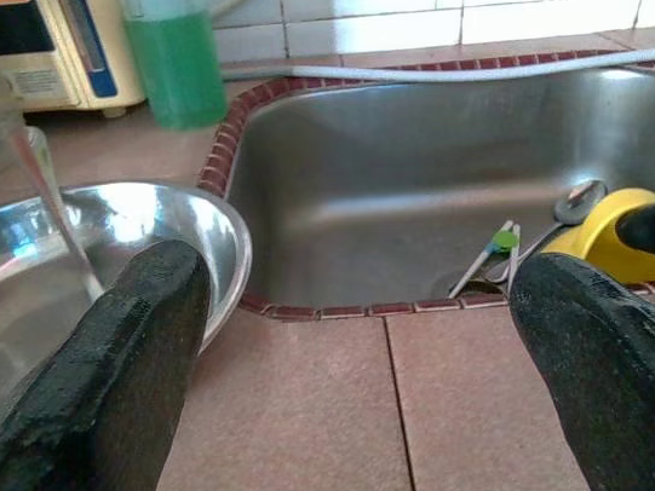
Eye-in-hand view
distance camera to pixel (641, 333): 0.068 m
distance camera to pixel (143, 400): 0.070 m
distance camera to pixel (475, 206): 0.507 m
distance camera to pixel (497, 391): 0.161 m
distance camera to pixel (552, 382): 0.088 m
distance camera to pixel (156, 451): 0.076 m
